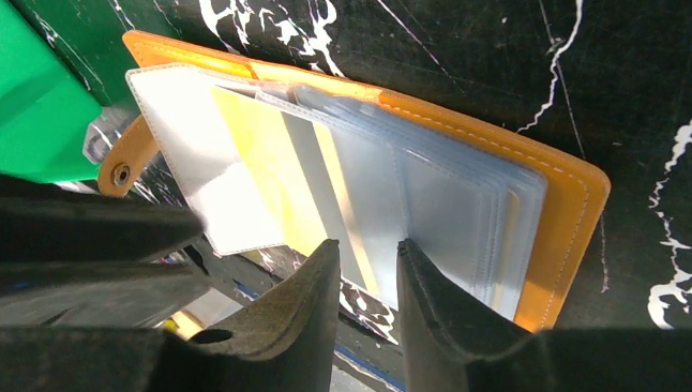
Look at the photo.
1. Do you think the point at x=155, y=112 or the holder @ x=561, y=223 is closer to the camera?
The holder @ x=561, y=223 sits closer.
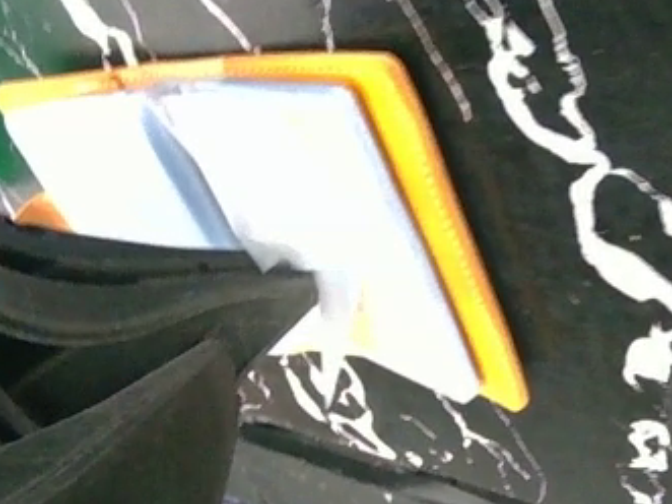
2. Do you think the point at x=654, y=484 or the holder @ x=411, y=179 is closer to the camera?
The holder @ x=411, y=179 sits closer.
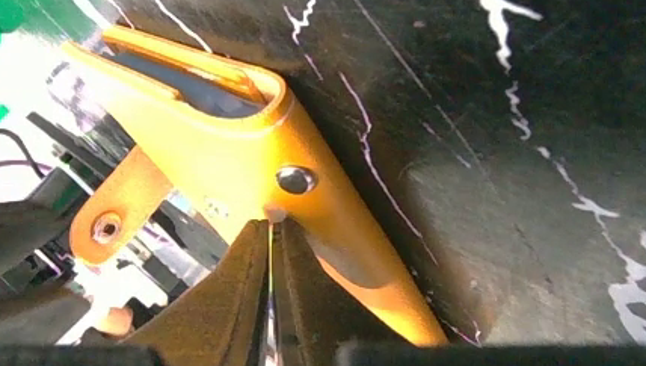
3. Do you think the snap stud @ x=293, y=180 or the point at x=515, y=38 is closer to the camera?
The point at x=515, y=38 sits closer.
